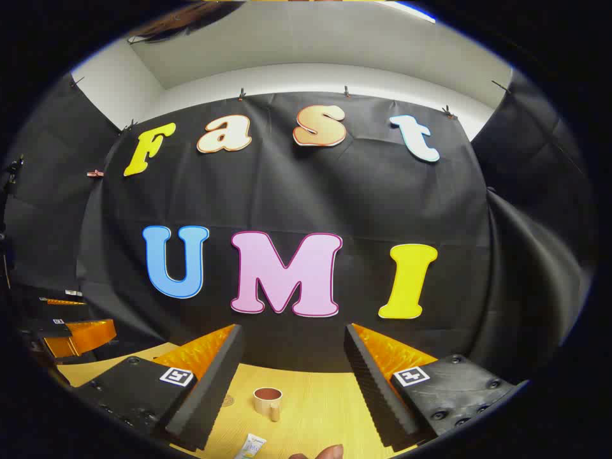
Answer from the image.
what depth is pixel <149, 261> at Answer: Roughly 61.1cm
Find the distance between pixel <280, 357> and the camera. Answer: Roughly 59.5cm
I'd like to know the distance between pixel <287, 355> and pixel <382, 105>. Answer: Roughly 116.6cm
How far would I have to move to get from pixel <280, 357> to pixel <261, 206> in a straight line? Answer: Roughly 61.1cm
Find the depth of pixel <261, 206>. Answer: Roughly 64.0cm
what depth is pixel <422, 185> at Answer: Roughly 62.5cm
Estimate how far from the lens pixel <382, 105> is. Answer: Roughly 67.2cm
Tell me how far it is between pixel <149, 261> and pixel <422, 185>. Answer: Roughly 105.9cm
